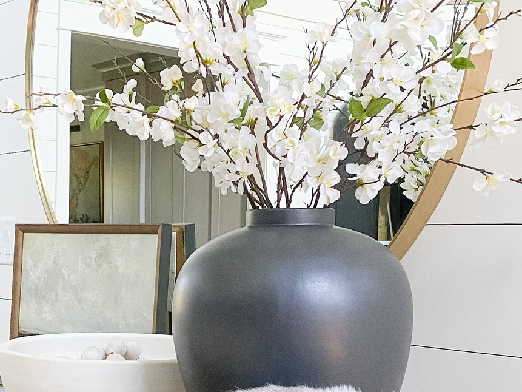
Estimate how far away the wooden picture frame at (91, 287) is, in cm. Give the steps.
Endpoints: (12, 280), (168, 280)
True span ≈ 29.5 cm
Apparent span = 168 - 12 = 156 px
Focal length ≈ 910 px
Distance = focal length · true span / apparent span = 910 · 29.5 / 156 = 172.1 cm
